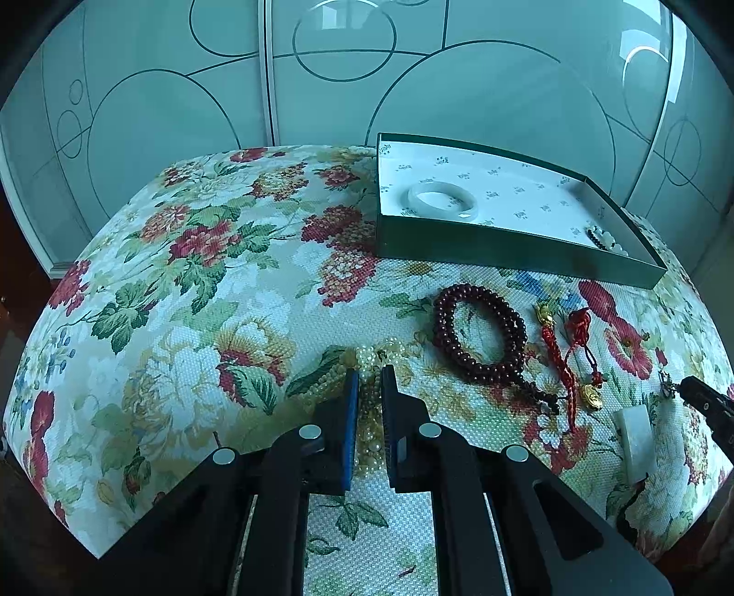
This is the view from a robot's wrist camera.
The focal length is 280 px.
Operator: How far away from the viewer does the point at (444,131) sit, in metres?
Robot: 0.370 m or so.
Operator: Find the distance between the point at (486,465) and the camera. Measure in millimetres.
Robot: Roughly 65 mm.
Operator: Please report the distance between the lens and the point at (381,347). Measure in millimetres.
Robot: 153 mm from the camera.
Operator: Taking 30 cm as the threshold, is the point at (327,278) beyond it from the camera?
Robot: no
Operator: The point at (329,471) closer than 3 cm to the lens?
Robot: no
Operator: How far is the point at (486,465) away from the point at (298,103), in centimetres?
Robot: roughly 48.2 cm
